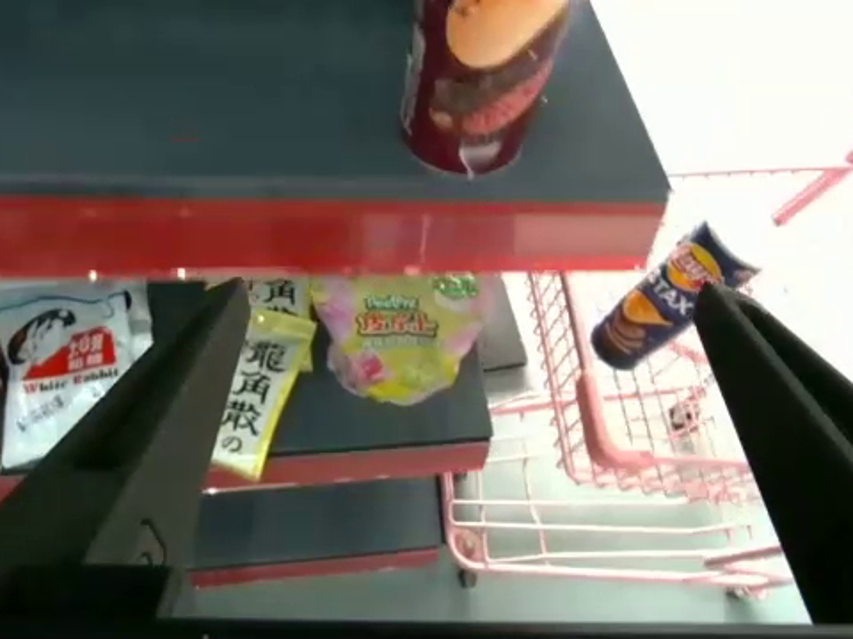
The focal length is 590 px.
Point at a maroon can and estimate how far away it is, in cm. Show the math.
Pixel: (478, 80)
Edges: (408, 72), (543, 92)
Apparent span = √((543 - 408)² + (92 - 72)²) = 136 px
Physical span ≈ 6.1 cm
Distance from the camera = focal length · physical span / apparent span = 590 · 6.1 / 136 = 26.5 cm
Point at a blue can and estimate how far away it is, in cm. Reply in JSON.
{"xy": [676, 291], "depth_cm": 53.7}
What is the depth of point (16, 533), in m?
0.07
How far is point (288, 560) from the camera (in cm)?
95.1
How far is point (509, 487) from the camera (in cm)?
115.3
